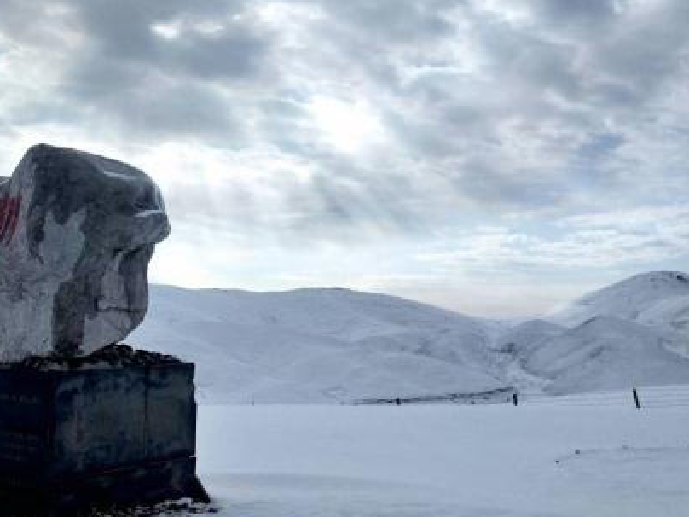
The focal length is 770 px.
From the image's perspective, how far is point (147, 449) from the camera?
7.48m

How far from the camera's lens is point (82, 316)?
283 inches

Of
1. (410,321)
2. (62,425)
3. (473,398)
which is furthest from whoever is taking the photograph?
(410,321)

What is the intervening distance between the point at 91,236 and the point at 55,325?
836 mm

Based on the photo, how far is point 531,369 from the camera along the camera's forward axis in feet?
166

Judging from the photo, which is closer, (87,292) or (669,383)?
(87,292)

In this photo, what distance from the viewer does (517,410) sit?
17.1 m

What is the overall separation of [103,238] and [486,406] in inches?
530

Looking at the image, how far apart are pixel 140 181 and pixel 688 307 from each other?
78.1m

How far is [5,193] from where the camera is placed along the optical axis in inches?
302

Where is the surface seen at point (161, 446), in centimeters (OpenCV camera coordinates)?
(-174, 179, 759)

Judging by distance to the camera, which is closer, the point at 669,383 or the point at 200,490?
the point at 200,490

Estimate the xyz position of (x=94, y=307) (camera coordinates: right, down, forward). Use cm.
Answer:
(-227, 45, 728)

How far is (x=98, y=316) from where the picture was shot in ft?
24.0

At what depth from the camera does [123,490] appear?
7239 mm

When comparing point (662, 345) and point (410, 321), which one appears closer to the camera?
point (662, 345)

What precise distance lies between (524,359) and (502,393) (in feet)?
44.7

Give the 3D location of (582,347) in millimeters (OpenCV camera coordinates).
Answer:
(15792, 5903, 50204)

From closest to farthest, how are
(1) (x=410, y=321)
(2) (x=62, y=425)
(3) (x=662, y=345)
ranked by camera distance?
(2) (x=62, y=425) → (3) (x=662, y=345) → (1) (x=410, y=321)

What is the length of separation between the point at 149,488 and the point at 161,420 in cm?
63

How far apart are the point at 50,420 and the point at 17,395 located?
1.59 feet

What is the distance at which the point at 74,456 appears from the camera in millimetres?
6880

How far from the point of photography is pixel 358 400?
113ft
